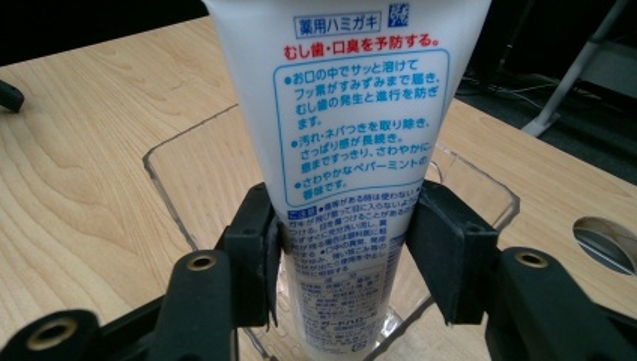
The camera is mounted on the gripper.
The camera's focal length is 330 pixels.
nearer to lens (the spot at pixel (63, 101) / the spot at pixel (176, 157)) ... the spot at pixel (176, 157)
Euclidean distance the spot at pixel (113, 83) to the spot at pixel (585, 75) ... 145.0 centimetres
distance from the spot at pixel (105, 285) to the spot at pixel (205, 33) ... 35.7 centimetres
the spot at pixel (350, 101) observed depth ... 6.3 centimetres
farther from camera (the spot at pixel (205, 33) vs the spot at pixel (585, 75)) ... the spot at pixel (585, 75)
the spot at pixel (105, 285) observed depth ... 19.8 centimetres
